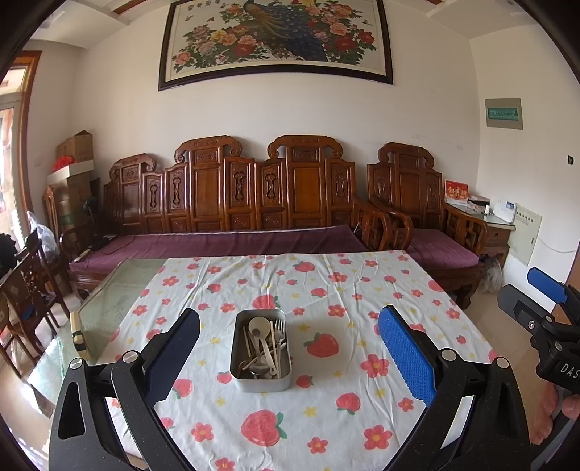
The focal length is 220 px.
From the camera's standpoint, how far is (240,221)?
4.961ft

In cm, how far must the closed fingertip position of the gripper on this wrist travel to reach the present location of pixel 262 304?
53.5

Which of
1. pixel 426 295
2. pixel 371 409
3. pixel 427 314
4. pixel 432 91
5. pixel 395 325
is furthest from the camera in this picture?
pixel 432 91

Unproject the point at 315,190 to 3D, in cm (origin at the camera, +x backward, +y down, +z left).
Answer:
(-148.6, -38.5, -17.5)

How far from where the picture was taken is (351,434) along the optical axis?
0.284 m

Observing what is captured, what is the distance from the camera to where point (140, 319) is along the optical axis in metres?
0.541

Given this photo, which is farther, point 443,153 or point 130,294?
point 443,153

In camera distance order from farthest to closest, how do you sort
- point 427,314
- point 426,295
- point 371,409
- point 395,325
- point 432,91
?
point 432,91 → point 426,295 → point 427,314 → point 371,409 → point 395,325

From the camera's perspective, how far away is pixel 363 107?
4.368 ft

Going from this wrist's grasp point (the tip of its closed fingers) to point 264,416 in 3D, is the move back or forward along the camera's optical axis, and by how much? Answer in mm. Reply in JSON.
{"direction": "forward", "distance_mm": 197}

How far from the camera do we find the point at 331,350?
18.89 inches

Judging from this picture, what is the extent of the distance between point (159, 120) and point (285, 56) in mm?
1050

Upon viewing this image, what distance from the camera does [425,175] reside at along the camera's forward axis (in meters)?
1.460

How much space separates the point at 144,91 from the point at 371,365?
2164 millimetres

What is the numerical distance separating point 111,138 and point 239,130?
3.932 ft

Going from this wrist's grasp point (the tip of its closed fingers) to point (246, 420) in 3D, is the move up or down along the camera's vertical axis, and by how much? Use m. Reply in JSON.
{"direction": "down", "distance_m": 0.289}

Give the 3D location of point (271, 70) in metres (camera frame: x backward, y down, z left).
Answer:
(-1.199, -1.233, 0.125)

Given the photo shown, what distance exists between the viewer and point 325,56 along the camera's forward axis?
3.772 ft

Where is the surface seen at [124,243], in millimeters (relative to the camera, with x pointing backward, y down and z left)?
(-1321, -25, 1224)

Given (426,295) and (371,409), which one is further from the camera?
(426,295)

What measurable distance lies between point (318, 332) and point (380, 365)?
0.180 m

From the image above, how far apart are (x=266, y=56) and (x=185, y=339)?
1748 mm

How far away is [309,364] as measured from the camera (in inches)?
17.61

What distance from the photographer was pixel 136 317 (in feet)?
1.792

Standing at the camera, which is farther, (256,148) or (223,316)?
(256,148)

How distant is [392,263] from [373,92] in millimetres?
1295

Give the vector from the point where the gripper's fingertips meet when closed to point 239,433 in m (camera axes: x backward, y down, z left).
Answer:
(-0.158, 0.302, 0.091)
